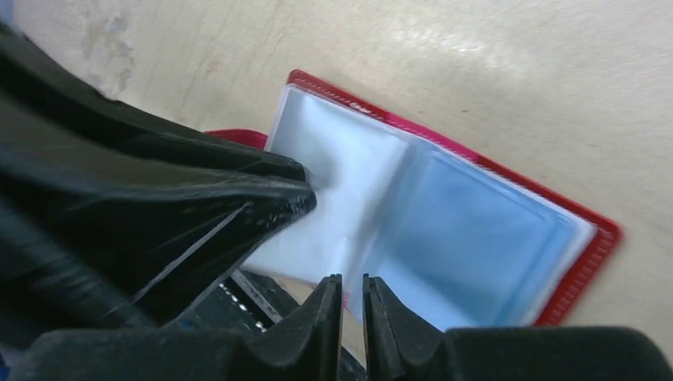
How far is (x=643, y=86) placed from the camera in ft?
0.40

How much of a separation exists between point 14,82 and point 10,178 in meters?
0.03

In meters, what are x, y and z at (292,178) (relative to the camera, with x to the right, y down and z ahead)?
(-0.019, -0.005, 0.168)

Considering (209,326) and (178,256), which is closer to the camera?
(178,256)

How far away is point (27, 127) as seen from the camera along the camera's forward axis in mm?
94

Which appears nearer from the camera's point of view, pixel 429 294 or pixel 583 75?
pixel 583 75

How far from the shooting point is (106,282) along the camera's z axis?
0.383 feet

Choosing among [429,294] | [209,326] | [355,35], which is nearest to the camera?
[429,294]

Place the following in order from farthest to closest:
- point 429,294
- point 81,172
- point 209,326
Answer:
1. point 209,326
2. point 429,294
3. point 81,172

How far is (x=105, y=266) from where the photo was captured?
119 mm

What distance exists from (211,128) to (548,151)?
0.20 m

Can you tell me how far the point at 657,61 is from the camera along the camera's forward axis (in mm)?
118

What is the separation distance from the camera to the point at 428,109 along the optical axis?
0.548ft

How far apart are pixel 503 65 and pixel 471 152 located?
0.116 ft

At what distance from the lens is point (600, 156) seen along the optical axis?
13.0 cm

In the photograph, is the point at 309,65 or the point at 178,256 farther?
the point at 309,65

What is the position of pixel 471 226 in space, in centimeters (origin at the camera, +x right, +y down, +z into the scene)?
(5.4, 1.4, 14.9)

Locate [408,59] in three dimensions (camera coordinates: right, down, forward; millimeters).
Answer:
(32, -58, 170)

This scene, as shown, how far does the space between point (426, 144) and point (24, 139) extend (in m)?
0.13

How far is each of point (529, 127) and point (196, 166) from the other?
125 mm

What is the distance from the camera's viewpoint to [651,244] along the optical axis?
12.3 cm

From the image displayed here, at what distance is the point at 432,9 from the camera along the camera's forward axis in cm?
16.1

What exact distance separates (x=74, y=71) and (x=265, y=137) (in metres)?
0.27
